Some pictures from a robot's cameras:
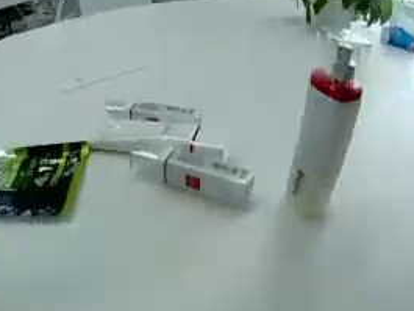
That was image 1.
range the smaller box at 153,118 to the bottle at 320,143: 20.6 centimetres
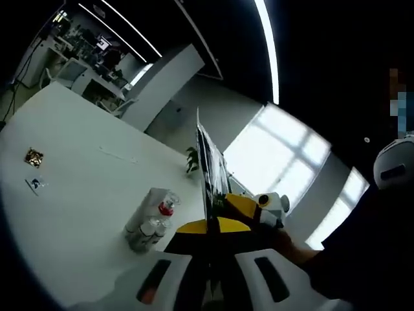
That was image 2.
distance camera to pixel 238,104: 303.4 centimetres
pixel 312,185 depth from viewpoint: 192.7 centimetres
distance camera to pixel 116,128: 77.9 centimetres
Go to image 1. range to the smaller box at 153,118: 39.5 centimetres
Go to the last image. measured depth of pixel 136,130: 109.1 centimetres
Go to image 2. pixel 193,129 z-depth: 323.1 centimetres
